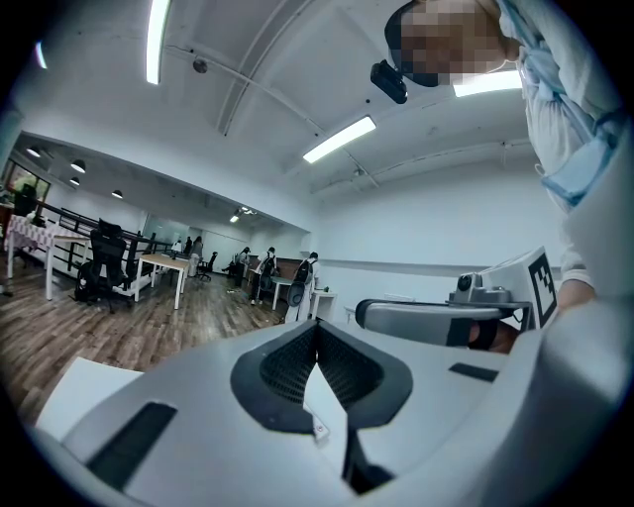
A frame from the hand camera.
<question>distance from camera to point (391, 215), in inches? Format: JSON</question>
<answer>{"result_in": 95.7}</answer>
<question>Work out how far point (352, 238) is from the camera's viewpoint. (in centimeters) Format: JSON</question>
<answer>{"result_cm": 294.0}</answer>
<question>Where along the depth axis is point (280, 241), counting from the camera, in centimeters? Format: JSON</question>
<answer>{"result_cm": 512.6}</answer>
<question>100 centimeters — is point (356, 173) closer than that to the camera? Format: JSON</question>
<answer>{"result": false}</answer>
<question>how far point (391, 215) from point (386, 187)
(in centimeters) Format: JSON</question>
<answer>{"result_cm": 61.4}</answer>
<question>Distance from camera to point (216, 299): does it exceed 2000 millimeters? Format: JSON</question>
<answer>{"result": true}</answer>
